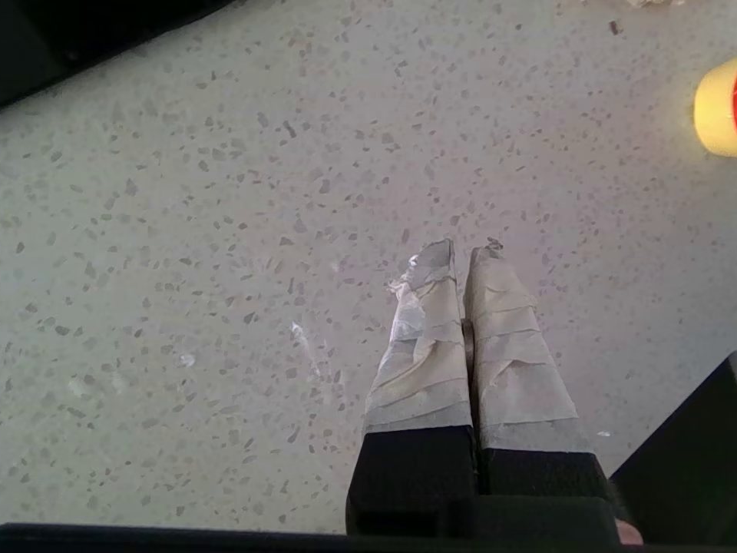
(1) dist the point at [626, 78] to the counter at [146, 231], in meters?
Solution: 0.233 m
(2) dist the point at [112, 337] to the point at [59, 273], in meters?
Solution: 0.026 m
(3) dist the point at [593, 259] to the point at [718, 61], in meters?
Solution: 0.139 m
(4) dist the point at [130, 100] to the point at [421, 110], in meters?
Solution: 0.107 m
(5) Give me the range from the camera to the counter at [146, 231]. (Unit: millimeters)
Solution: 177 mm
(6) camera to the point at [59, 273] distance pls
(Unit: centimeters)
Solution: 17.0 cm
